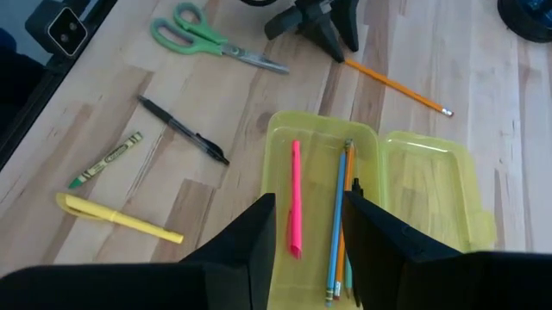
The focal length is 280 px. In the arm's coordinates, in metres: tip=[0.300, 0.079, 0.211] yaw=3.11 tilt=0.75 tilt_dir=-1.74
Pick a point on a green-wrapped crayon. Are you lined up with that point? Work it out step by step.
Green-wrapped crayon: pixel (106, 161)
Where the gripper would land if lowered straight down: (266, 243)
Gap right in the picture ≈ -0.182 m
Gap up in the picture ≈ 0.084 m
Picture right, in the arm's axes = (cos(yaw), sin(yaw)) = (cos(3.11), sin(3.11)) = (-1.000, 0.032)
Picture up, in the arm's axes = (-sin(yaw), cos(yaw)) = (-0.032, -1.000)
Move = gap right × picture right + gap up × picture up = -0.182 × (-1.000, 0.032) + 0.084 × (-0.032, -1.000) = (0.179, -0.090) m
Goal = tip + move = (0.300, 0.079) + (0.179, -0.090) = (0.479, -0.011) m
Distance to move = √(0.179² + (-0.090)²) = 0.200 m
Lined up (within 0.02 m)? 0.200 ≥ 0.02, so no
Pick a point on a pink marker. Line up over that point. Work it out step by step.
Pink marker: pixel (295, 198)
Where the gripper would land if lowered straight down: (266, 243)
Gap right in the picture ≈ 0.031 m
Gap up in the picture ≈ 0.049 m
Picture right, in the arm's axes = (cos(yaw), sin(yaw)) = (cos(3.11), sin(3.11)) = (-1.000, 0.032)
Picture up, in the arm's axes = (-sin(yaw), cos(yaw)) = (-0.032, -1.000)
Move = gap right × picture right + gap up × picture up = 0.031 × (-1.000, 0.032) + 0.049 × (-0.032, -1.000) = (-0.033, -0.048) m
Goal = tip + move = (0.300, 0.079) + (-0.033, -0.048) = (0.267, 0.031) m
Distance to move = √((-0.033)² + (-0.048)²) = 0.058 m
Lined up before the move (within 0.02 m)? 0.058 ≥ 0.02, so no
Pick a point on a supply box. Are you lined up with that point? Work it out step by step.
Supply box: pixel (315, 139)
Where the gripper would land if lowered straight down: (266, 243)
Gap right in the picture ≈ 0.060 m
Gap up in the picture ≈ 0.130 m
Picture right, in the arm's axes = (cos(yaw), sin(yaw)) = (cos(3.11), sin(3.11)) = (-1.000, 0.032)
Picture up, in the arm's axes = (-sin(yaw), cos(yaw)) = (-0.032, -1.000)
Move = gap right × picture right + gap up × picture up = 0.060 × (-1.000, 0.032) + 0.130 × (-0.032, -1.000) = (-0.064, -0.128) m
Goal = tip + move = (0.300, 0.079) + (-0.064, -0.128) = (0.236, -0.049) m
Distance to move = √((-0.064)² + (-0.128)²) = 0.143 m
Lined up (within 0.02 m)? 0.143 ≥ 0.02, so no
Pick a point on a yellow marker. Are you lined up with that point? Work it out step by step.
Yellow marker: pixel (116, 218)
Where the gripper would land if lowered straight down: (266, 243)
Gap right in the picture ≈ -0.159 m
Gap up in the picture ≈ 0.022 m
Picture right, in the arm's axes = (cos(yaw), sin(yaw)) = (cos(3.11), sin(3.11)) = (-1.000, 0.032)
Picture up, in the arm's axes = (-sin(yaw), cos(yaw)) = (-0.032, -1.000)
Move = gap right × picture right + gap up × picture up = -0.159 × (-1.000, 0.032) + 0.022 × (-0.032, -1.000) = (0.158, -0.027) m
Goal = tip + move = (0.300, 0.079) + (0.158, -0.027) = (0.458, 0.052) m
Distance to move = √(0.158² + (-0.027)²) = 0.160 m
Lined up (within 0.02 m)? 0.160 ≥ 0.02, so no
